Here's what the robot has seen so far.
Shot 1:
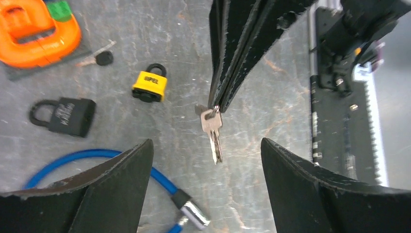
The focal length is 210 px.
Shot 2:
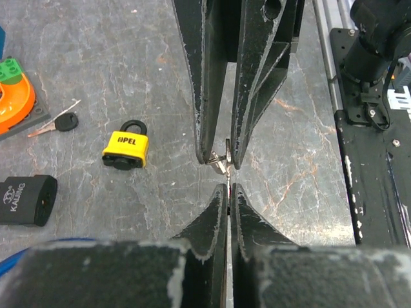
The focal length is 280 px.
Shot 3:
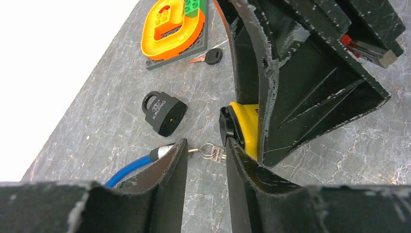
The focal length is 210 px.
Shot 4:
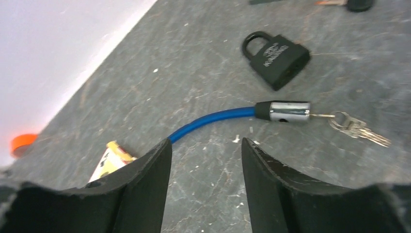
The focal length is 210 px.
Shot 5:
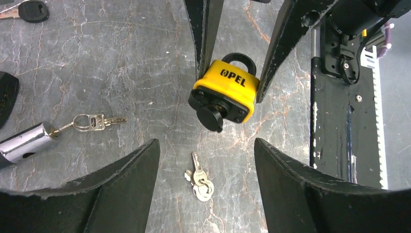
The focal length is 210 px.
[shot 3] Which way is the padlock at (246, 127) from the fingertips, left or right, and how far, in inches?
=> right: 1.1 inches
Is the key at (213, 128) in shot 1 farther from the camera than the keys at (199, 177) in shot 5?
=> no
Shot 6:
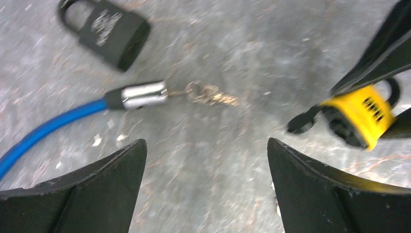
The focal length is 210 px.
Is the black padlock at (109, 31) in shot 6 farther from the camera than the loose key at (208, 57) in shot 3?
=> no
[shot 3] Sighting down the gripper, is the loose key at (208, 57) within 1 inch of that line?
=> no
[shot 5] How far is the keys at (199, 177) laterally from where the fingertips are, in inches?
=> left: 0.4 inches
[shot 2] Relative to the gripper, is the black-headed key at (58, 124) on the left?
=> yes
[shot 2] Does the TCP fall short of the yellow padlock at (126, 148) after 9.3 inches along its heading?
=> no
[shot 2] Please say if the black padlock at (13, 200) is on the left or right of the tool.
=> left
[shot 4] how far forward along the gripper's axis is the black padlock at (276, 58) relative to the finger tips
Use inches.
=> 4.9 inches
